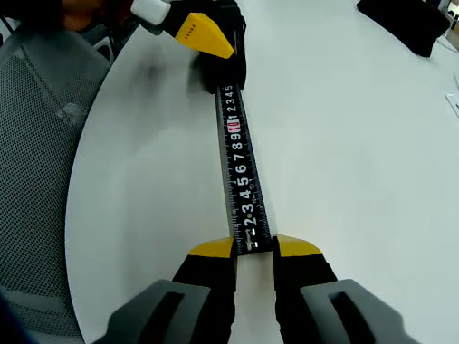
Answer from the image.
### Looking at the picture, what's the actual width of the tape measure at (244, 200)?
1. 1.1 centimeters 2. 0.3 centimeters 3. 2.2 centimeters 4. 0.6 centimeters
3

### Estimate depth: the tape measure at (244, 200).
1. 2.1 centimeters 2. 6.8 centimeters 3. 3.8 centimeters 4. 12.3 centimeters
4

